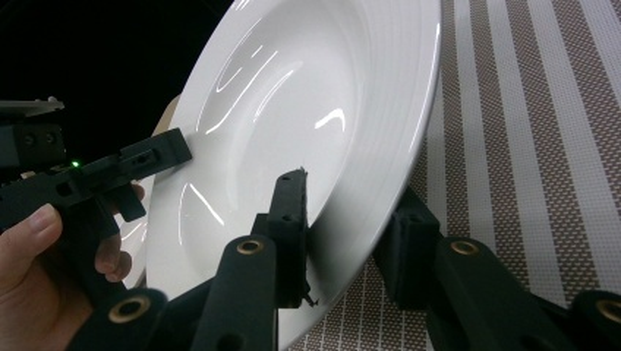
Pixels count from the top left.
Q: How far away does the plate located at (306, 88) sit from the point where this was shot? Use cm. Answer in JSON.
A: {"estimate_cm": 17.8}
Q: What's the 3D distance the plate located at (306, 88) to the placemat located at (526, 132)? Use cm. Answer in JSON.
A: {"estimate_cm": 12.1}
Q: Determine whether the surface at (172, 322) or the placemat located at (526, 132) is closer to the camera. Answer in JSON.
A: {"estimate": "surface at (172, 322)"}
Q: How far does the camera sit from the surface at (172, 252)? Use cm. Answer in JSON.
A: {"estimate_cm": 19.7}
